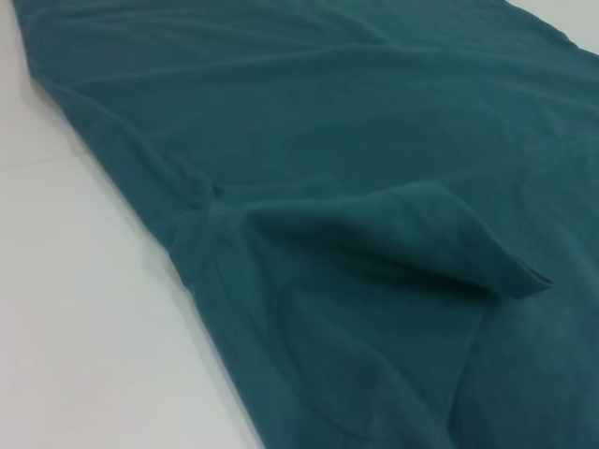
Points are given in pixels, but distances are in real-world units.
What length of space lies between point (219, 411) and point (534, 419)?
0.456ft

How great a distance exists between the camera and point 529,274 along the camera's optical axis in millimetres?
302

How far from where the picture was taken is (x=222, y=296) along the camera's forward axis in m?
0.291

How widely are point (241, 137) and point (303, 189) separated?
69 mm

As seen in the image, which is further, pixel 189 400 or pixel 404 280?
pixel 404 280

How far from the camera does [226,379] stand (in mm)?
260

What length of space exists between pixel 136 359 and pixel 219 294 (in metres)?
0.052

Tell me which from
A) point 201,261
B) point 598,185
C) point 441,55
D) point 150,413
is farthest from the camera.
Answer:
point 441,55

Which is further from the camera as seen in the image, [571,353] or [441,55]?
[441,55]

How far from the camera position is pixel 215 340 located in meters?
0.272

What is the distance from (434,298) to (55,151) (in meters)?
0.257

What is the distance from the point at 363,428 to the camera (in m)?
0.244

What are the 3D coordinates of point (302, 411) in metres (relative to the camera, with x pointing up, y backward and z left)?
(-0.080, -0.249, -0.004)

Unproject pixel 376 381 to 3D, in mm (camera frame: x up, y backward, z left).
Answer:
(-70, -261, -38)

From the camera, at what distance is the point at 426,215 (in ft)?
0.976

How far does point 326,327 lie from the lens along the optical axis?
28.2cm

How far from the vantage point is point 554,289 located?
1.031 ft

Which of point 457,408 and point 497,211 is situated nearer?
point 457,408

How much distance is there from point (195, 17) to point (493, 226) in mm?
350

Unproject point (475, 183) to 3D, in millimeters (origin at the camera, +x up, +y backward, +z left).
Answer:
(30, -384, -122)

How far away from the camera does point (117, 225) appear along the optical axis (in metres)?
0.328

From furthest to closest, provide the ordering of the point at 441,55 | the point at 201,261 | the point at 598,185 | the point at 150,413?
the point at 441,55
the point at 598,185
the point at 201,261
the point at 150,413

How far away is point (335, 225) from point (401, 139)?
137mm
